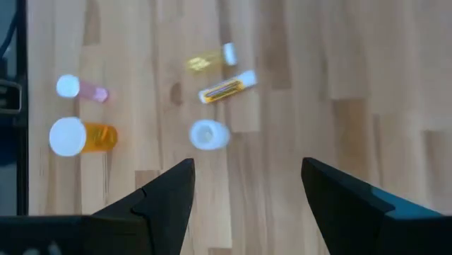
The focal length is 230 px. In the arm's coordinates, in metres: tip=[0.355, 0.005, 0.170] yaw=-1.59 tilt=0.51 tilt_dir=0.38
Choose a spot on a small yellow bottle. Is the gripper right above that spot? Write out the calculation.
Small yellow bottle: at (201, 62)
Where the gripper would land: (270, 157)
Error right in the picture ≈ -0.087 m
Error up in the picture ≈ 0.124 m
Picture right, in the arm's axes = (cos(yaw), sin(yaw)) = (cos(-1.59), sin(-1.59)) = (-0.019, -1.000)
Picture up, in the arm's axes = (-sin(yaw), cos(yaw)) = (1.000, -0.019)
Move = error right × picture right + error up × picture up = -0.087 × (-0.019, -1.000) + 0.124 × (1.000, -0.019) = (0.126, 0.085) m
Target = tip + move = (0.355, 0.005) + (0.126, 0.085) = (0.481, 0.090) m
Length of the move = √(0.126² + 0.085²) = 0.152 m
Lined up (within 0.02 m)? 0.152 ≥ 0.02, so no
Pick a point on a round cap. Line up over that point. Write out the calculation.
Round cap: at (68, 130)
Where the gripper would land: (270, 157)
Error right in the picture ≈ -0.228 m
Error up in the picture ≈ 0.031 m
Picture right, in the arm's axes = (cos(yaw), sin(yaw)) = (cos(-1.59), sin(-1.59)) = (-0.019, -1.000)
Picture up, in the arm's axes = (-sin(yaw), cos(yaw)) = (1.000, -0.019)
Move = error right × picture right + error up × picture up = -0.228 × (-0.019, -1.000) + 0.031 × (1.000, -0.019) = (0.035, 0.227) m
Target = tip + move = (0.355, 0.005) + (0.035, 0.227) = (0.390, 0.232) m
Length of the move = √(0.035² + 0.227²) = 0.230 m
Lined up before the move (within 0.02 m)? 0.230 ≥ 0.02, so no
